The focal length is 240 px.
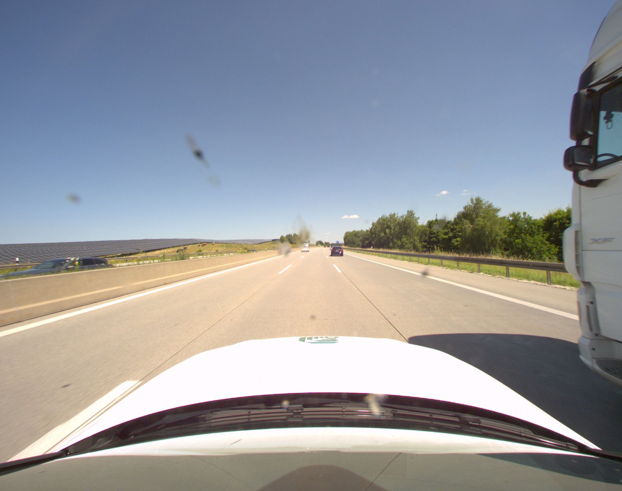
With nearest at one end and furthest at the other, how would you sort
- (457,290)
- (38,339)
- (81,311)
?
1. (38,339)
2. (81,311)
3. (457,290)

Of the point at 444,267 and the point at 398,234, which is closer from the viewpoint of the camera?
the point at 444,267

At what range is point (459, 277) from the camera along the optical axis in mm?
10884

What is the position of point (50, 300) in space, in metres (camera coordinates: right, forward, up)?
(-6.23, 6.02, -1.31)

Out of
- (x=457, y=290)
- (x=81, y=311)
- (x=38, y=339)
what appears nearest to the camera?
(x=38, y=339)

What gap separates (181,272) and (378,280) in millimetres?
9065

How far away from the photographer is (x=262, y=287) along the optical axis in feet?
29.7

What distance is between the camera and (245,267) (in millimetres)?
17896

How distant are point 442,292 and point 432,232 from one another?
64.4 metres

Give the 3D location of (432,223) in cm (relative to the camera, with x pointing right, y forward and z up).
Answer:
(3471, 6900, 619)

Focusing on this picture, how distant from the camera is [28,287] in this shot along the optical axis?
18.5ft

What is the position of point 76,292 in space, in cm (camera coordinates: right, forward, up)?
(-621, 665, -124)

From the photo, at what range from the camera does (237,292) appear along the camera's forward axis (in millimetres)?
8233

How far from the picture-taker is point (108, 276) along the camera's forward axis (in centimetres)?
773

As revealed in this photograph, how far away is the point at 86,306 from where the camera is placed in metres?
6.68

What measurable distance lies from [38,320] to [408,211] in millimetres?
69428

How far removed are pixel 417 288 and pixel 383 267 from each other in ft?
25.5

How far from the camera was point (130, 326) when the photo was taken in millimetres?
4830

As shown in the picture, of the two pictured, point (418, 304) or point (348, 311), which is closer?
point (348, 311)

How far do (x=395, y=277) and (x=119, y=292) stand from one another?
1054 centimetres

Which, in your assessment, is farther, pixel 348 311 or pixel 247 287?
pixel 247 287

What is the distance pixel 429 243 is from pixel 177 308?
66.4m

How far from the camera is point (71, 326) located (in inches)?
197
